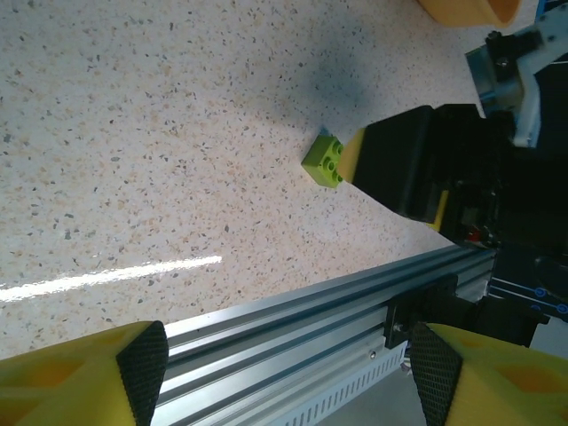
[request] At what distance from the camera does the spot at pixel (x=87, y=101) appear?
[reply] 18cm.
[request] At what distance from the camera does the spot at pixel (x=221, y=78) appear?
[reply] 22cm.
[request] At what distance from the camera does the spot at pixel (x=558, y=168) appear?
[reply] 17cm.
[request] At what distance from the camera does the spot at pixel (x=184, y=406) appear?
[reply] 26cm.
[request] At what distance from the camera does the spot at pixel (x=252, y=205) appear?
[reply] 26cm.
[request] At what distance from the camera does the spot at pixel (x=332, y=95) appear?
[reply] 29cm.
